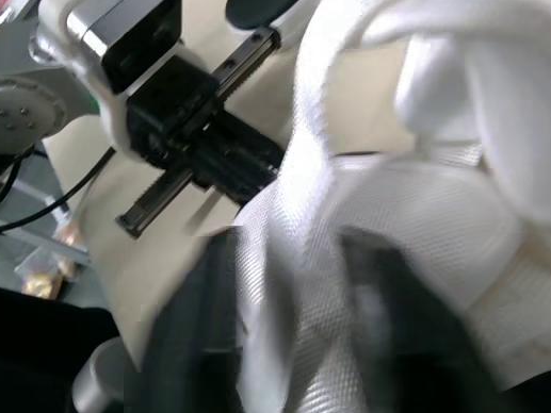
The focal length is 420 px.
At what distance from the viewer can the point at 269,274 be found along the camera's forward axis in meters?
0.091

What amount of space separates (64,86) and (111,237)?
113 millimetres

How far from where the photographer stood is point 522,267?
114 millimetres

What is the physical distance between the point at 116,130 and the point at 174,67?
4.2 centimetres

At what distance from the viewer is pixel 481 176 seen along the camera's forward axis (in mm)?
118

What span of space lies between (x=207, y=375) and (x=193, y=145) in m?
0.146

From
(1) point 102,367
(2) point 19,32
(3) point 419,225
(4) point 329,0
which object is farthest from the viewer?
(1) point 102,367

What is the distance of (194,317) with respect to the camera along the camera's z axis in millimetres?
69

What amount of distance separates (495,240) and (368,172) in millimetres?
37

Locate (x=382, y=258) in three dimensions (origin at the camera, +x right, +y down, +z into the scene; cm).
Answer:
(2.1, 1.0, 8.3)

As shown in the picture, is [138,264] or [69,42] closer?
[69,42]

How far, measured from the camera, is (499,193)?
0.372 ft

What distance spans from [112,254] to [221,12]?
9.02 inches

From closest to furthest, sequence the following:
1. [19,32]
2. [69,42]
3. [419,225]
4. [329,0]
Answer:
[329,0]
[419,225]
[69,42]
[19,32]

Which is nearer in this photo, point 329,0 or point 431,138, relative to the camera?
point 329,0

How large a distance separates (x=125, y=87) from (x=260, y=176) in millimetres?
71

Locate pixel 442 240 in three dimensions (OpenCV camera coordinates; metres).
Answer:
(0.043, 0.009, 0.109)

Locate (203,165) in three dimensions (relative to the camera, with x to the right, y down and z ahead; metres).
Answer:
(-0.034, -0.019, 0.192)

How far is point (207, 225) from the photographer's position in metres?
0.251

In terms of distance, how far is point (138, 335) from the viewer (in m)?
0.240

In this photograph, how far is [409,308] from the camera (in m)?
0.072

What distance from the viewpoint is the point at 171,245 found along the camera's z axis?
262 millimetres

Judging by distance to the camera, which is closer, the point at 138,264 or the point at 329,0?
the point at 329,0
